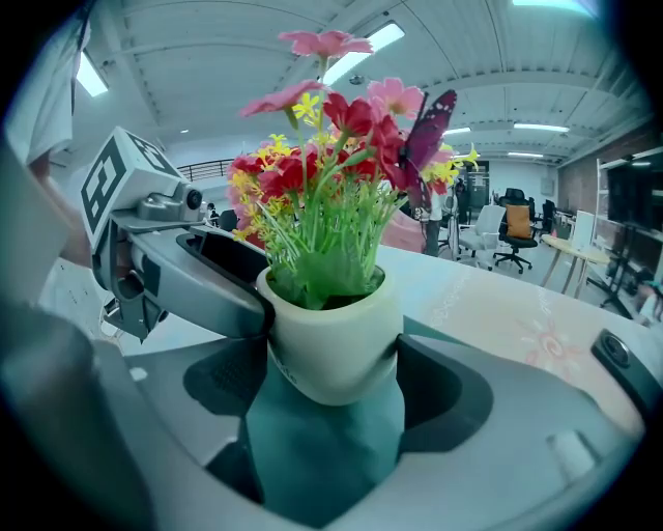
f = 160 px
Along the viewing direction, how far away is pixel (428, 245)?
5.1 ft

Does pixel (453, 268) appear deeper in the image than pixel (229, 155)?
no

For this image, determine the depth of pixel (215, 170).
20.0 ft

Camera-to-pixel (432, 318) range?
0.6 ft

For this image, determine the depth of pixel (223, 155).
18.3 ft

Estimate the distance from the camera to pixel (219, 152).
17.9 ft

Straight-line distance, pixel (453, 268) to pixel (428, 245)?
4.9 ft

